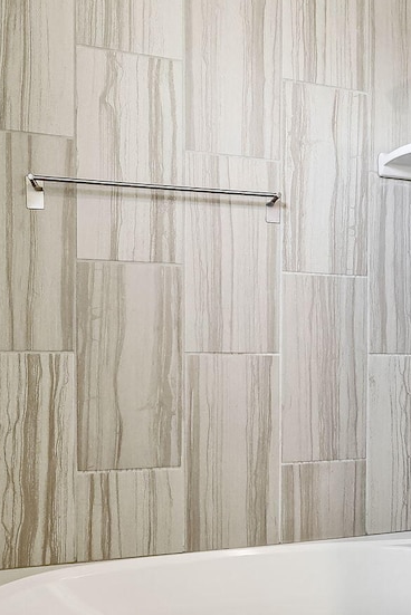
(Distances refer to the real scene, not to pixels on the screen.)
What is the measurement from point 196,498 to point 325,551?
445 mm

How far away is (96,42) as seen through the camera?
1740 millimetres

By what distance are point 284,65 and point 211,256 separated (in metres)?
0.66

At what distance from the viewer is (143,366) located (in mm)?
1668

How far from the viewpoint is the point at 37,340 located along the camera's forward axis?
1619 millimetres

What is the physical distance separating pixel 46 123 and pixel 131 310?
1.85 feet

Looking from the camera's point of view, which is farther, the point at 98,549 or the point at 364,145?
the point at 364,145

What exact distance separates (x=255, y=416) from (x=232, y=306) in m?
0.36

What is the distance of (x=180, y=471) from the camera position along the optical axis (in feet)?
5.44

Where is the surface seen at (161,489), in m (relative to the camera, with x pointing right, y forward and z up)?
(-0.14, 1.64, -0.56)

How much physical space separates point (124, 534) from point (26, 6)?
151cm

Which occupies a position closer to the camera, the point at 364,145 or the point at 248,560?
the point at 248,560

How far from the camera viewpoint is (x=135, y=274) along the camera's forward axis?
1.70m

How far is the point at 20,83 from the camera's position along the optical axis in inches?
66.2

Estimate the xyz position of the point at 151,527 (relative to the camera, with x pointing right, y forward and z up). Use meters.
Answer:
(-0.17, 1.62, -0.67)

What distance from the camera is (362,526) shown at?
1769 mm

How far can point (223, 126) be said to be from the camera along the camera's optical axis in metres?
1.80

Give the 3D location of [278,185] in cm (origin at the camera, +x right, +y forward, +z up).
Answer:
(24, 182, 38)

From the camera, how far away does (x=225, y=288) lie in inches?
68.7

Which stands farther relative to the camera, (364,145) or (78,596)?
(364,145)

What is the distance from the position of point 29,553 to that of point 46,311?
0.70m
